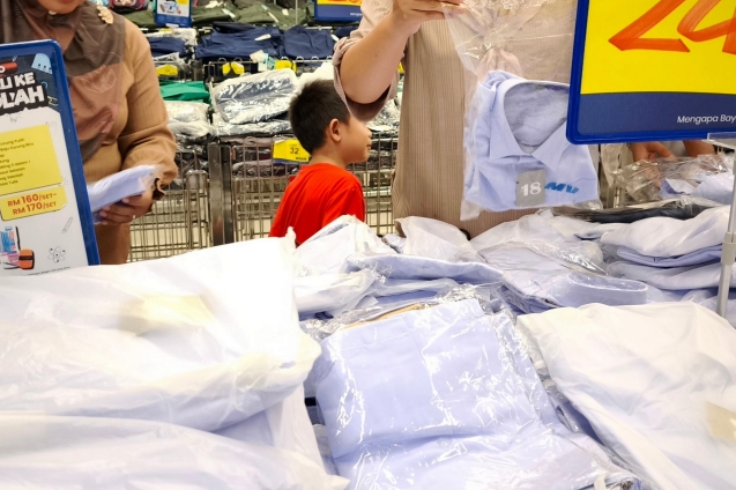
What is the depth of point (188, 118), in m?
3.275
